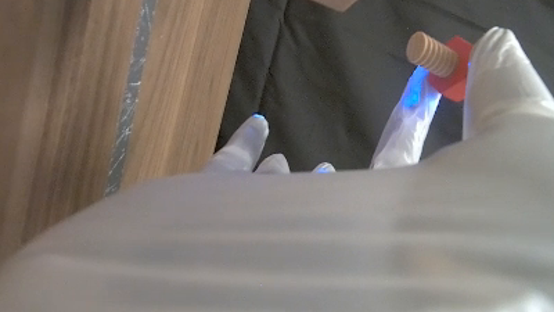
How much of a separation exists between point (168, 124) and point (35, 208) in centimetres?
14.5

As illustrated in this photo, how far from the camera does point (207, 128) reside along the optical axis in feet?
1.497

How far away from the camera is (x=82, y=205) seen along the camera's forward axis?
0.785ft

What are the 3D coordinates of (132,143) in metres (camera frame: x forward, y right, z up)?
(0.277, -0.113, 0.009)

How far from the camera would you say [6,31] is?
154 millimetres

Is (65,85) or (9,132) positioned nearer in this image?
(9,132)

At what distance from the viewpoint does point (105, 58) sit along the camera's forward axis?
0.218 meters

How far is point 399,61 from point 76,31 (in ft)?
1.433

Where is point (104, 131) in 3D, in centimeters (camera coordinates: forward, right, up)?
(23.8, -11.4, 1.6)

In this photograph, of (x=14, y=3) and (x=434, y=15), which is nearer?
(x=14, y=3)

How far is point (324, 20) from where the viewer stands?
487 millimetres

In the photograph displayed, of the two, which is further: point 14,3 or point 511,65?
point 14,3

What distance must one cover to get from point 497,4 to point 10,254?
65.0cm

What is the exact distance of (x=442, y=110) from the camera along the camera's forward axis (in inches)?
19.53

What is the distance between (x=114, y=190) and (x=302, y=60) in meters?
0.327

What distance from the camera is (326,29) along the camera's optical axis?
488 millimetres

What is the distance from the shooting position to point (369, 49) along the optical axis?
48.6cm
